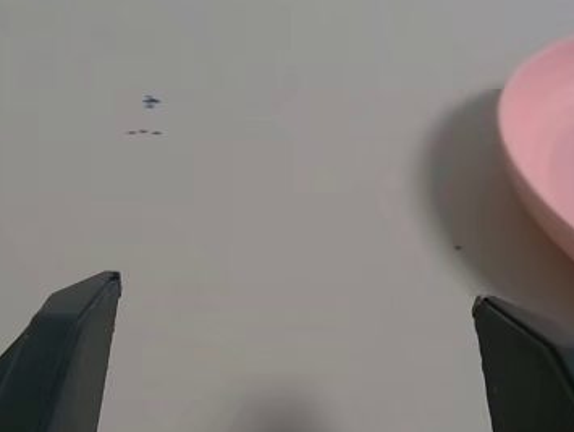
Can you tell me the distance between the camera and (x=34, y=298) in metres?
0.21

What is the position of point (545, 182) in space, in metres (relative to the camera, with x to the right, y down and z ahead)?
(0.094, -0.012, 0.242)

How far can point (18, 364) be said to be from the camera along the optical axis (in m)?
0.09

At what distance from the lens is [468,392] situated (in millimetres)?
181

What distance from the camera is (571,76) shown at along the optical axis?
0.27 m

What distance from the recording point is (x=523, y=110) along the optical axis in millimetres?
256

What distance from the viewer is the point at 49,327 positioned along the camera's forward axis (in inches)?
3.76

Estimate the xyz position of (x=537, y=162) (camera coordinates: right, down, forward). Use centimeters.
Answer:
(9.3, -1.9, 24.8)

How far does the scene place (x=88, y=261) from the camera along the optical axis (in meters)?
0.23

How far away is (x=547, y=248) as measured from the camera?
22.4cm

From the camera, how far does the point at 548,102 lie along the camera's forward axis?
0.27 meters
